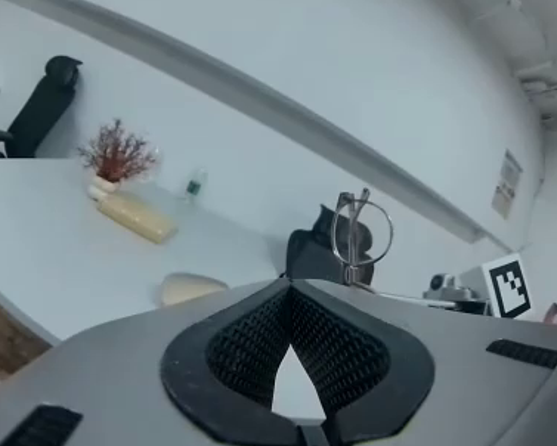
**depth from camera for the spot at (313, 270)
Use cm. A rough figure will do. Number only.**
97

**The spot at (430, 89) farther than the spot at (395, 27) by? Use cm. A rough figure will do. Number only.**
15

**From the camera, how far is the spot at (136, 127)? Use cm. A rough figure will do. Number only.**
100

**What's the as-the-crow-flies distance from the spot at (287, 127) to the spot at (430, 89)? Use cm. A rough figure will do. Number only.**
98

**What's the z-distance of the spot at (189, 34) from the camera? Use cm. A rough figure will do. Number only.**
79

